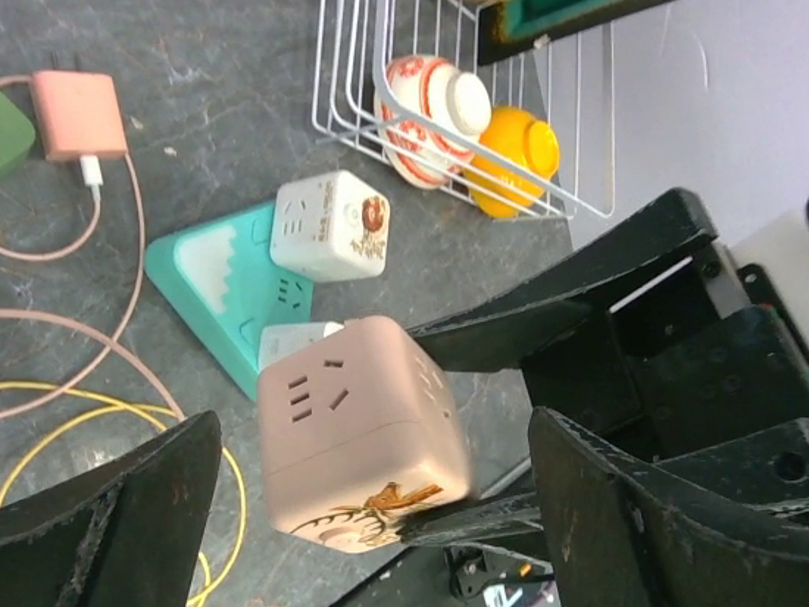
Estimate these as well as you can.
If every pixel's y were replaced by height minus y, which side would the white charger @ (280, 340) land on, left or right?
[A] left
[B] right
A

To set a sponge in the same half of the image as the white charger, should the robot put it in the right or left half?
[A] right
[B] left
B

